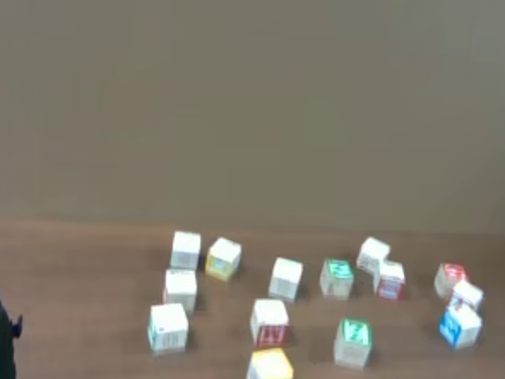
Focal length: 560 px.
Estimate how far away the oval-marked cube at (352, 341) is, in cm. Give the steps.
Physical size ≈ 4.6 cm
Opposite edges: (352, 319), (352, 367)
Size in pixels = 367 - 319 = 48 px
Distance = focal length × physical size / size in pixels = 560 × 4.6 / 48 = 53.7 cm
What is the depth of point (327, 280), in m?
0.64
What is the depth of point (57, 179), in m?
0.65
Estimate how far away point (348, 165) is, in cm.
73.5
